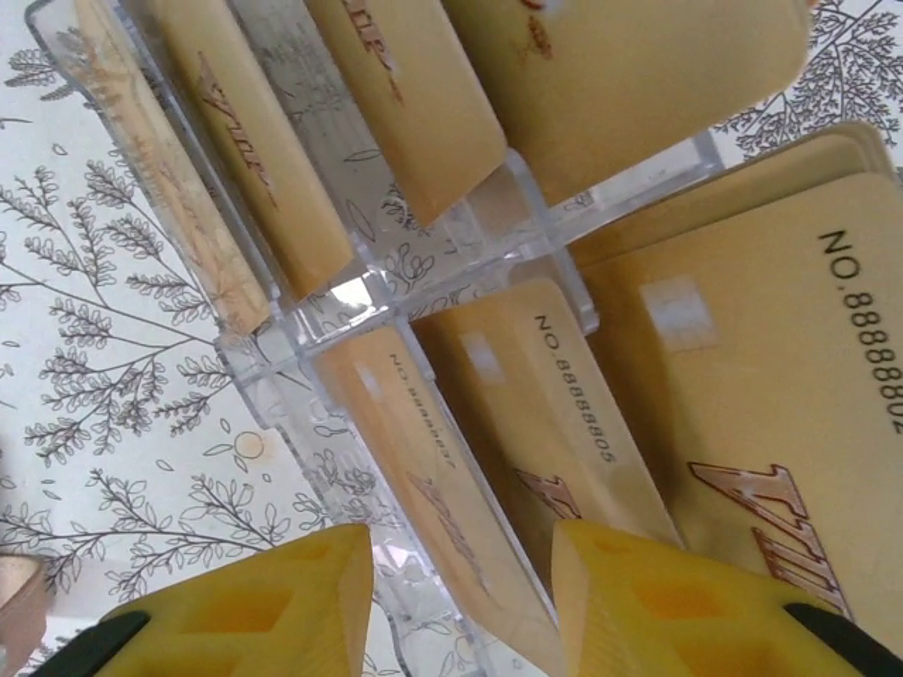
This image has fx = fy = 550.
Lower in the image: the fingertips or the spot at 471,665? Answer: The spot at 471,665 is lower in the image.
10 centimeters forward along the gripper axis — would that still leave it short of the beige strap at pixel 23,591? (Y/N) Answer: N
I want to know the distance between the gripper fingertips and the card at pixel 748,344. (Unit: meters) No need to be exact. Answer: I'd put it at 0.06 meters.
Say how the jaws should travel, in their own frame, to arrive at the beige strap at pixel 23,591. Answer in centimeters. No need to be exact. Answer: It's 14 centimeters left, 7 centimeters down and 5 centimeters forward.
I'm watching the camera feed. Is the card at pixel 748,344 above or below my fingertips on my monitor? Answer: The card at pixel 748,344 appears above the fingertips in the camera image.
